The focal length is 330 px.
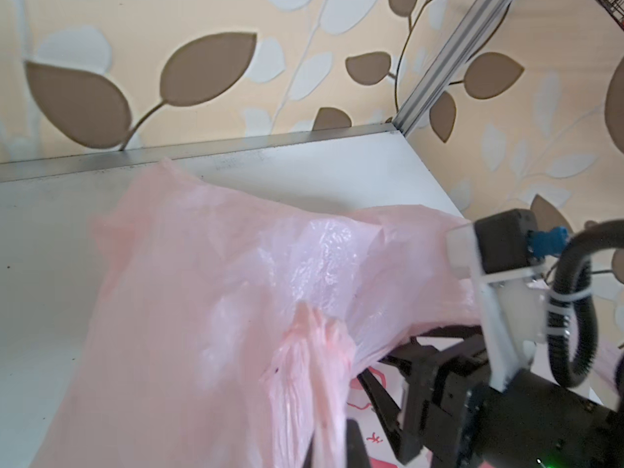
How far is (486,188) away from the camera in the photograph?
0.611 metres

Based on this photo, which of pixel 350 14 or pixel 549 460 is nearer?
pixel 549 460

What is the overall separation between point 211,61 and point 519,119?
492mm

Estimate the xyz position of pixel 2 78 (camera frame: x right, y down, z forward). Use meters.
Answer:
(-0.237, -0.111, 0.281)

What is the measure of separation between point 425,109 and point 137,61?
1.699ft

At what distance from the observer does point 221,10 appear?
329 mm

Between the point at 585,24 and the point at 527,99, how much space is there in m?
0.110

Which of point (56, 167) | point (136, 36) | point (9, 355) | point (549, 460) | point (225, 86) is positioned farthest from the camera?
point (225, 86)

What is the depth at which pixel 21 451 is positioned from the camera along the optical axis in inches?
8.67

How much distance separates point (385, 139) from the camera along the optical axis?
612mm

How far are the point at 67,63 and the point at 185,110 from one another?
11.3 cm

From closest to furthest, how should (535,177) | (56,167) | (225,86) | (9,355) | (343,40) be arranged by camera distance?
1. (9,355)
2. (56,167)
3. (225,86)
4. (343,40)
5. (535,177)

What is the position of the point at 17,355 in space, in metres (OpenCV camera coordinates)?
(-0.205, 0.080, 0.246)

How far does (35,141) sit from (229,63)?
19.5 cm

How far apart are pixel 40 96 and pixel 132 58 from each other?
0.080m

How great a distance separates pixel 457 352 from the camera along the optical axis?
7.45 inches

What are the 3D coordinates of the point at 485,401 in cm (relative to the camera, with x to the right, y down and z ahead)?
(9.8, 8.8, 17.4)

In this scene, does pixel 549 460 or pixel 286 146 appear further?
pixel 286 146

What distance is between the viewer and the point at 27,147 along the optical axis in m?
0.331

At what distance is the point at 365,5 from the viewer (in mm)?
415

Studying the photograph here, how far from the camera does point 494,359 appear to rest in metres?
0.169

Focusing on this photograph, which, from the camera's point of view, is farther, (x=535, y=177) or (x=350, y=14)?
(x=535, y=177)

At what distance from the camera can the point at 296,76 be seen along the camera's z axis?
1.457 feet
